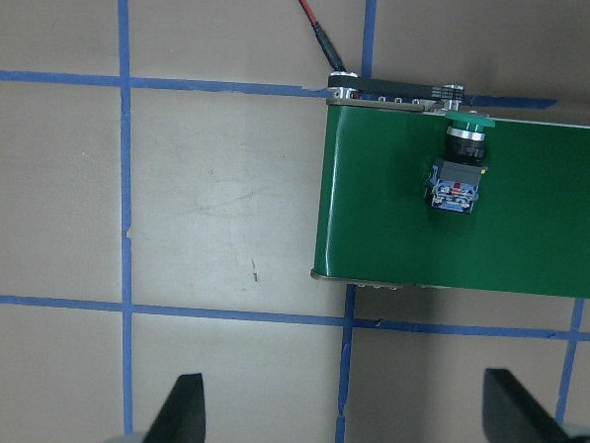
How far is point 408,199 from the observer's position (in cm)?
39.3

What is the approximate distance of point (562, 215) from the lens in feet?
1.278

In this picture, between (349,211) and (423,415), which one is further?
(423,415)

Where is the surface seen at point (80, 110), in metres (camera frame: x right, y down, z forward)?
(-0.216, -0.112, 0.465)

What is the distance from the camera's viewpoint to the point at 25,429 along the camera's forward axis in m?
0.537

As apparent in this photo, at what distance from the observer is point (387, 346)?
0.496 meters

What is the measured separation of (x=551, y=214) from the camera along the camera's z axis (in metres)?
0.390

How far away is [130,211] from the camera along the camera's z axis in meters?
0.483

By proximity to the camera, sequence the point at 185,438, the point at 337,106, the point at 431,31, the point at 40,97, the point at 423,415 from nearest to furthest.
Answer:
the point at 185,438 < the point at 337,106 < the point at 431,31 < the point at 40,97 < the point at 423,415

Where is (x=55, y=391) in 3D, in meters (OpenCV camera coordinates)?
(-0.271, 0.192, 0.526)

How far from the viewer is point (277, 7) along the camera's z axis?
0.437 meters

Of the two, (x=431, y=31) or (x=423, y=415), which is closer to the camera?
(x=431, y=31)

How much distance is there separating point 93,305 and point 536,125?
471mm

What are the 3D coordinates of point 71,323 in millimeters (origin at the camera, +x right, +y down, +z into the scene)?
(-246, 113, 510)

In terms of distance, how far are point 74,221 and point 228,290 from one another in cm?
17.7

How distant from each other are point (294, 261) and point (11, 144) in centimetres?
31.5

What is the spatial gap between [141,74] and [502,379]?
431 millimetres

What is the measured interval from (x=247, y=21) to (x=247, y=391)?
389 mm

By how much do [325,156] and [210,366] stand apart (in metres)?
0.273

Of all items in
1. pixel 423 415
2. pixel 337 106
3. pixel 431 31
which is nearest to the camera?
pixel 337 106

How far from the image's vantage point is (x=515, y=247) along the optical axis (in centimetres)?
39.5

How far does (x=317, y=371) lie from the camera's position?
0.506m

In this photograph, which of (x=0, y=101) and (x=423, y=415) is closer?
(x=0, y=101)
